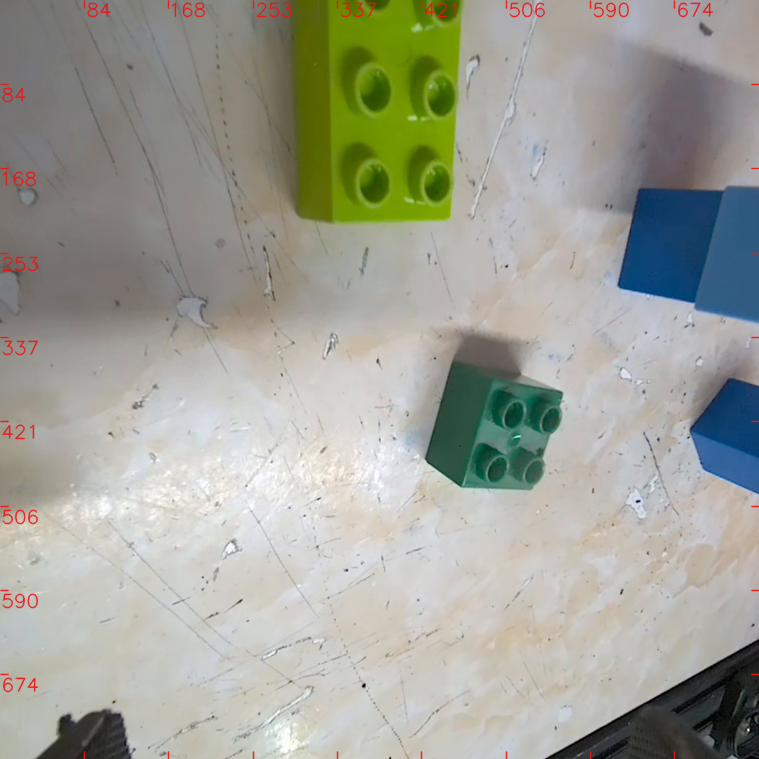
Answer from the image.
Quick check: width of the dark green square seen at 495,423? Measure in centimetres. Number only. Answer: 3.7
